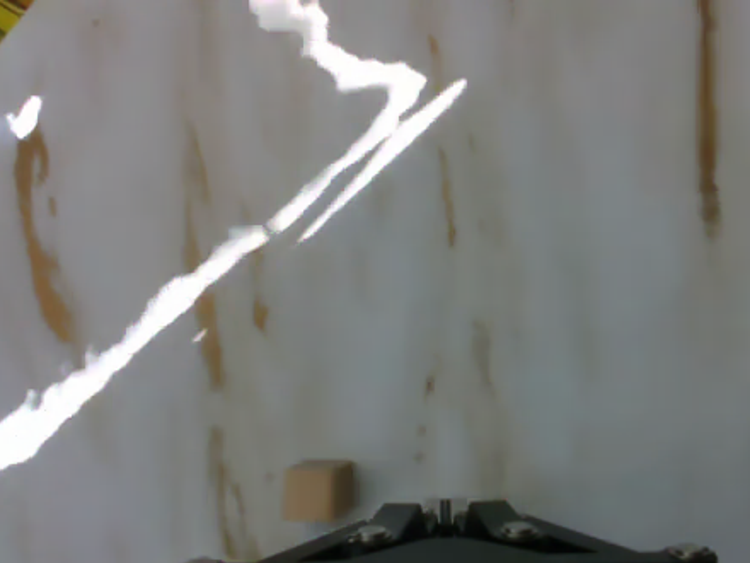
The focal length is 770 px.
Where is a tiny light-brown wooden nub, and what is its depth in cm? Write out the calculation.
Position in the image: (319, 485)
Edges: (285, 491), (355, 491)
Apparent size = 355 - 285 = 70 px
Physical size ≈ 2.6 cm
Distance from the camera = focal length * physical size / apparent size = 770 * 2.6 / 70 = 28.6 cm
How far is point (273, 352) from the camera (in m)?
0.305
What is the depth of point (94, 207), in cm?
32.8
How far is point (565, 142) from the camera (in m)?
0.281
